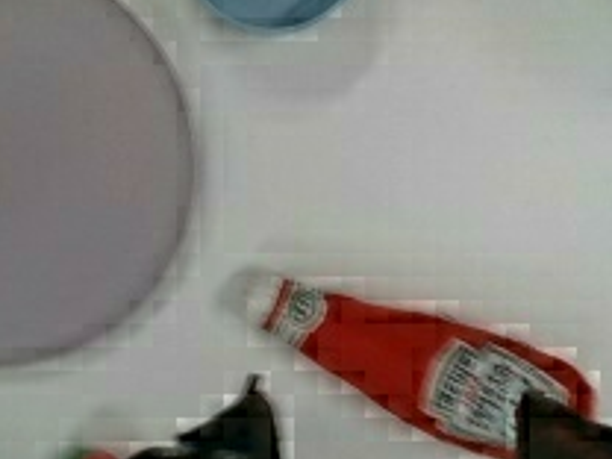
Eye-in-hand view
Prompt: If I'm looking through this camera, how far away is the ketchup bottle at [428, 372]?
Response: 54.6 cm

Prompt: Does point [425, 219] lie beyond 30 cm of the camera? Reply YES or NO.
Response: YES

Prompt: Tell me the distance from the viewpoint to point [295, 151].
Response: 57.8 cm

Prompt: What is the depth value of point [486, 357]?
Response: 54.8 cm

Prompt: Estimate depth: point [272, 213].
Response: 57.4 cm

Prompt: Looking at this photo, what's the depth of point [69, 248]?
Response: 52.5 cm

